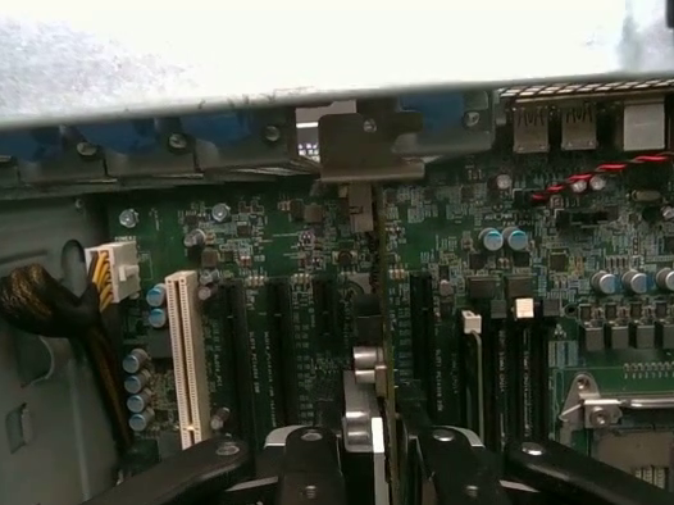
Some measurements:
### Would the motherboard near [543, 250] be farther from the viewpoint than pixel [153, 67]? Answer yes or no.
yes

### Say the depth of pixel [492, 265]. Round it.
8 in

### does pixel [187, 287] sit closer to the lens than pixel [611, 57] does
Answer yes or no.
no

### Which one is farther, camera-wise: pixel [337, 87] or pixel [272, 350]?
pixel [272, 350]

### Pixel [296, 473] — depth? Round it.
4 in

### What's the 3D distance pixel [337, 87] to the motherboard near [543, 250]? Round it.
7 in

